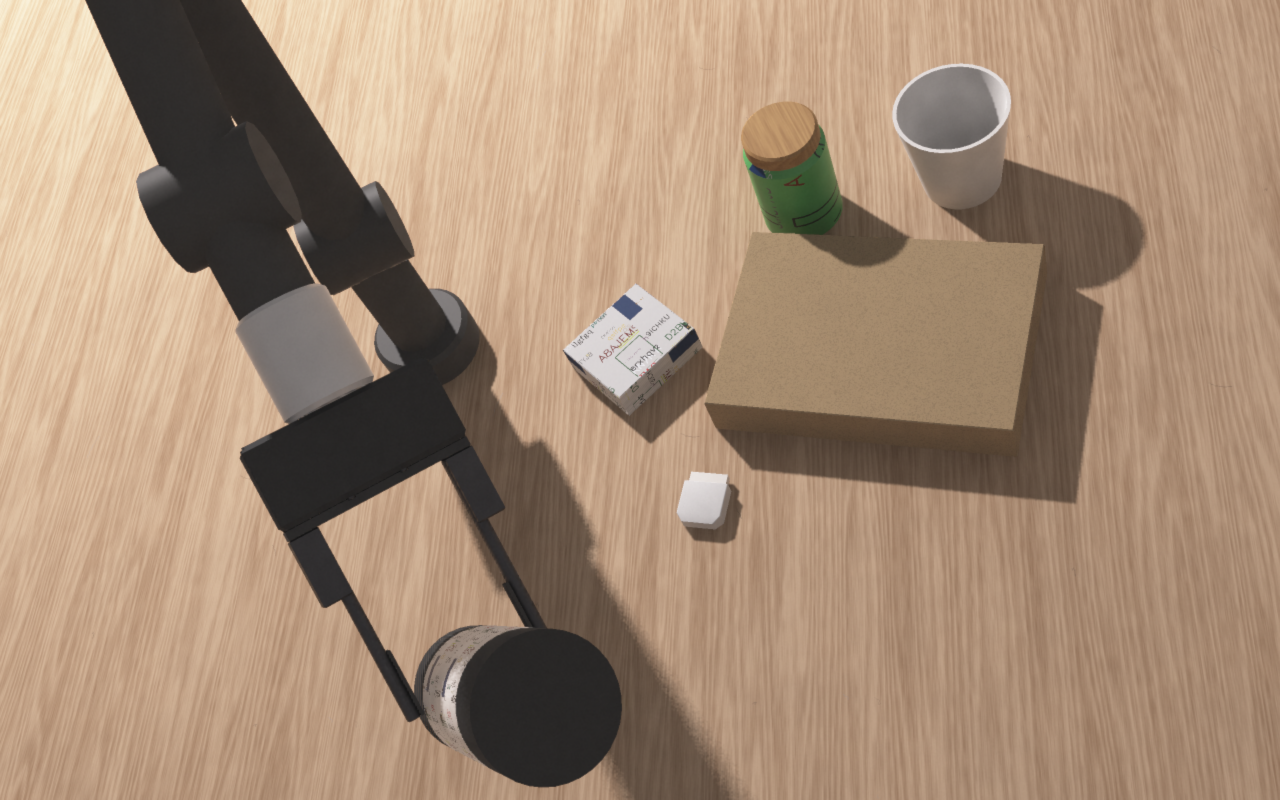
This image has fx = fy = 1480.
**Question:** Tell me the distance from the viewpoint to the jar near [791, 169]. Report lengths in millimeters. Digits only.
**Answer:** 1131

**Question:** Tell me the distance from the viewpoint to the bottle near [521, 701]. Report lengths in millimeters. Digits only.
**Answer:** 716

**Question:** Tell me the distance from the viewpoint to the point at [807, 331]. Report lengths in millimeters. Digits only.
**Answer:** 1112

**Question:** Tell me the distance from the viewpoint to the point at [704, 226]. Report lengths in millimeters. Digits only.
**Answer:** 1244

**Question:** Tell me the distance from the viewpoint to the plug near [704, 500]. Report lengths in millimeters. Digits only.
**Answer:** 1091

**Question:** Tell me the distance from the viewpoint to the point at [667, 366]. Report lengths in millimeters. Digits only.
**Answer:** 1161

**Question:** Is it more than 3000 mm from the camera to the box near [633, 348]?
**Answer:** no

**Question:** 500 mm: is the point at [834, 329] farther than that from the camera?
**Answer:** yes

